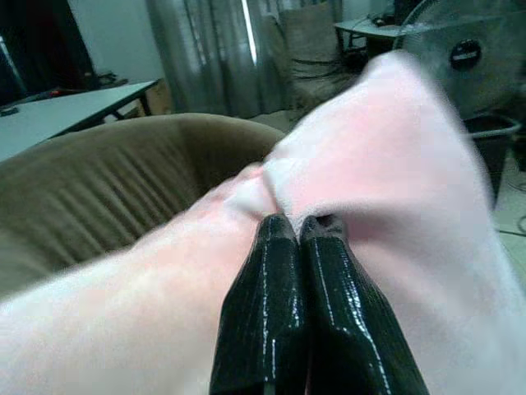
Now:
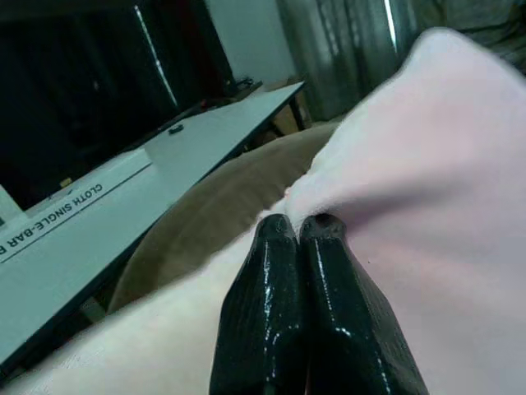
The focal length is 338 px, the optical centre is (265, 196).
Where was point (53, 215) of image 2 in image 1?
out of view
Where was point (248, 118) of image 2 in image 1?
[90, 106]
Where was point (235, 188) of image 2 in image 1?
[51, 160]
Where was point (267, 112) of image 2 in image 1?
[109, 102]
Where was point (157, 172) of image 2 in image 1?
out of view
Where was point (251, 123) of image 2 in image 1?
[89, 110]
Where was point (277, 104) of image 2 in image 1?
[122, 96]
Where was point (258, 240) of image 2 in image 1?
on the gripper
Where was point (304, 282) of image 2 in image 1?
on the gripper
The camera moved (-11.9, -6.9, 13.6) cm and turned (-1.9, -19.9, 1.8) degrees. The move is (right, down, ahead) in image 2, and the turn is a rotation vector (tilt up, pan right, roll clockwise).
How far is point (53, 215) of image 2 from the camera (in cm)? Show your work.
In image 1: out of view, so can't triangulate
Estimated depth ≈ 84.2 cm
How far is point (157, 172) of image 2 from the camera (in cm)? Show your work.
In image 1: out of view, so can't triangulate
Estimated depth ≈ 92.5 cm
